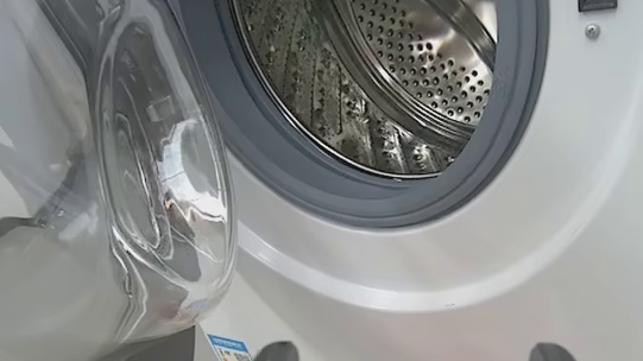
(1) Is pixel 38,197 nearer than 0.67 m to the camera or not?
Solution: yes
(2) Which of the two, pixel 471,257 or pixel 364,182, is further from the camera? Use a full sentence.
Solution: Between pixel 364,182 and pixel 471,257, the one that lies farther from the camera is pixel 364,182.
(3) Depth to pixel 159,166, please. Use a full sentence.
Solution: From where the picture was taken, pixel 159,166 is about 0.378 m away.
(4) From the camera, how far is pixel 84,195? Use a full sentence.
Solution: The distance from the camera to pixel 84,195 is 0.324 m.
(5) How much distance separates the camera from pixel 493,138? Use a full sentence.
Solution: From the viewpoint of this photo, pixel 493,138 is 0.419 m away.
